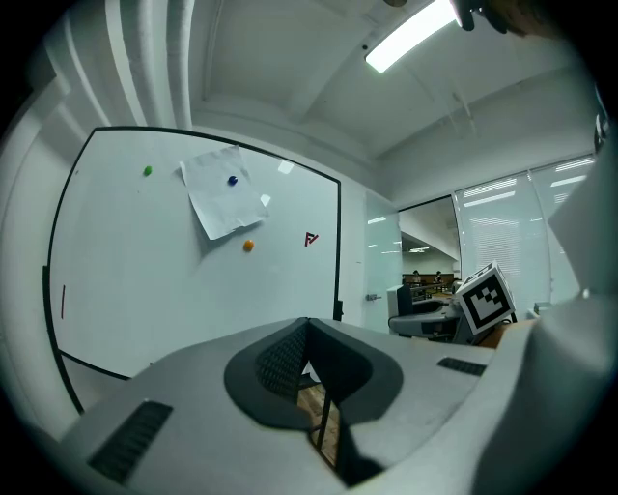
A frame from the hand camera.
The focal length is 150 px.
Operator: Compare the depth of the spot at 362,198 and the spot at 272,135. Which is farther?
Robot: the spot at 362,198
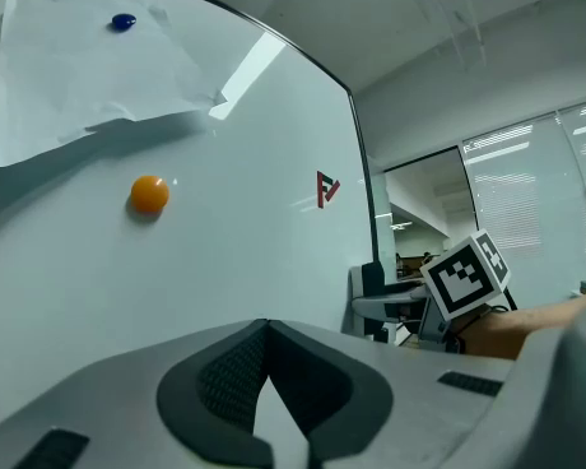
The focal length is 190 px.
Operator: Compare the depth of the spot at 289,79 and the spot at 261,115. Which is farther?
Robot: the spot at 289,79
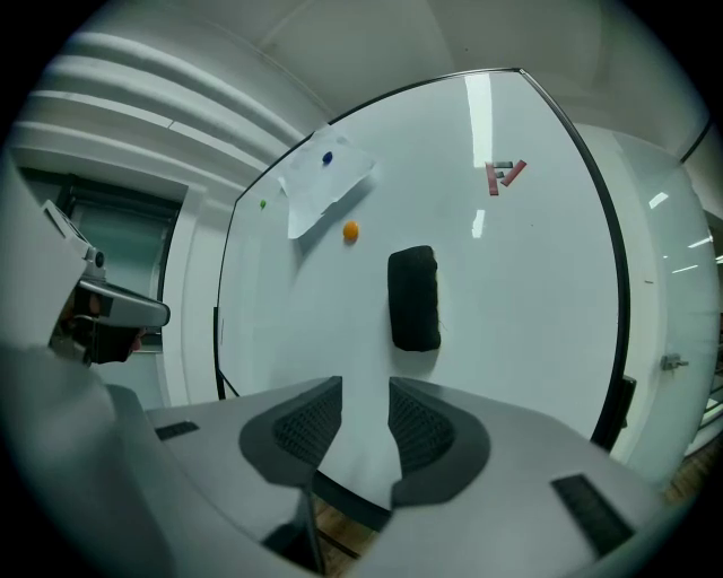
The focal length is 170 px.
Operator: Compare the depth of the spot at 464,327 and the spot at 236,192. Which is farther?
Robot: the spot at 236,192
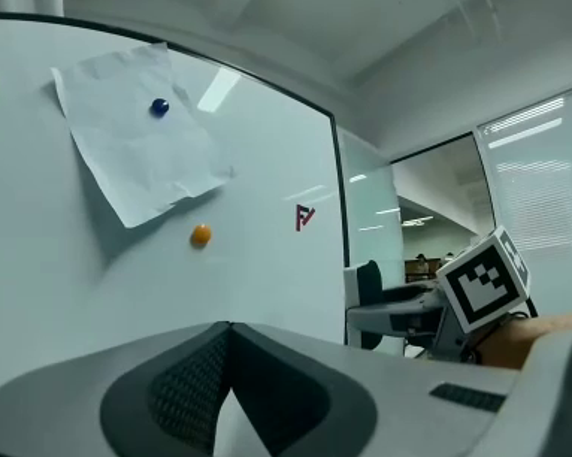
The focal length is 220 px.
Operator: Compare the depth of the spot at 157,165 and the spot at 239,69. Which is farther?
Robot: the spot at 239,69
